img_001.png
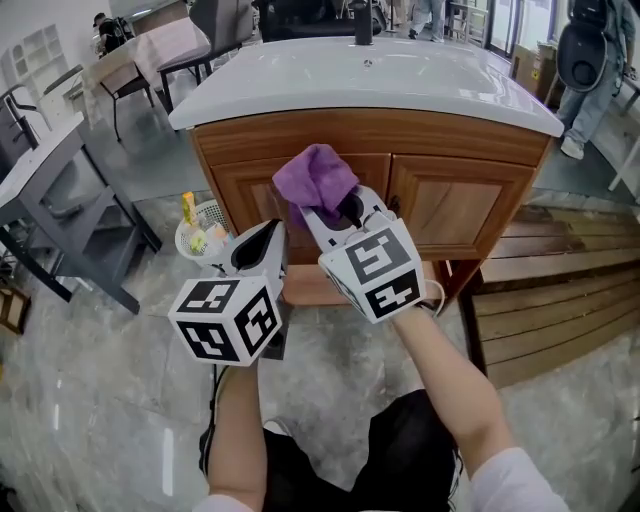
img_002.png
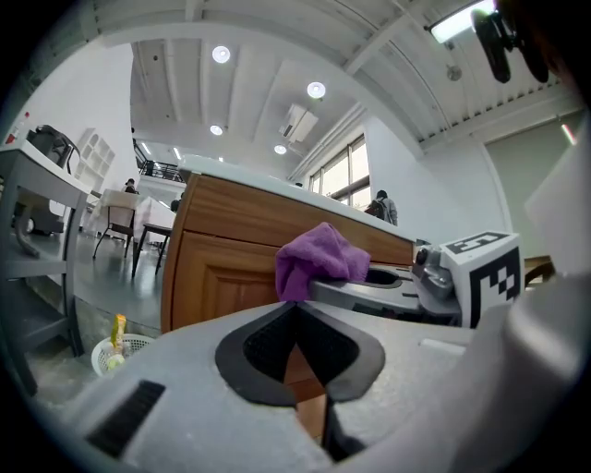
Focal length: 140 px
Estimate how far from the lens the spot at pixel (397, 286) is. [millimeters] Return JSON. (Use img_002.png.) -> {"estimate_mm": 105}
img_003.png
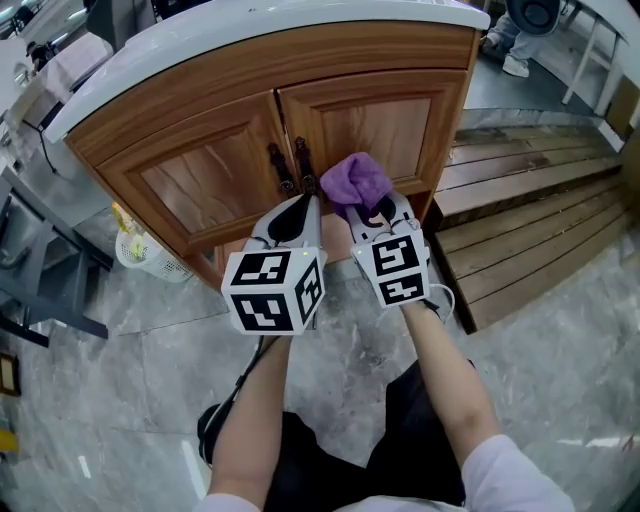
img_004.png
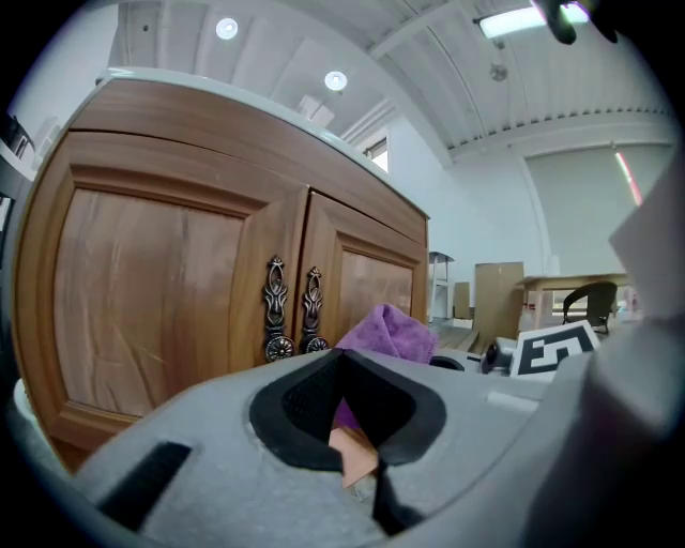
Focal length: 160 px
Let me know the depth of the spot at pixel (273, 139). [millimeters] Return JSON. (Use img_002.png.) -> {"estimate_mm": 5094}
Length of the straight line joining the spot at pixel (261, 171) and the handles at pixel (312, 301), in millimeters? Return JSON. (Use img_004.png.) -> {"estimate_mm": 128}
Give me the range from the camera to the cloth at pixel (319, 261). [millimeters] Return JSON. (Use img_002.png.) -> {"estimate_mm": 121}
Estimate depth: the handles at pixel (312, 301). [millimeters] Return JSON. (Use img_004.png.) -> {"estimate_mm": 148}
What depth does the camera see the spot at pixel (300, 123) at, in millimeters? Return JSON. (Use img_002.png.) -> {"estimate_mm": 4149}
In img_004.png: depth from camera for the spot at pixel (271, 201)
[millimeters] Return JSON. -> {"estimate_mm": 129}
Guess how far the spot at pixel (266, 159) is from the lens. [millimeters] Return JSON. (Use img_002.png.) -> {"estimate_mm": 5919}
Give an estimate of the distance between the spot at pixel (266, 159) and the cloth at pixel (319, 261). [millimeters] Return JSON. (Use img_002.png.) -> {"estimate_mm": 6898}
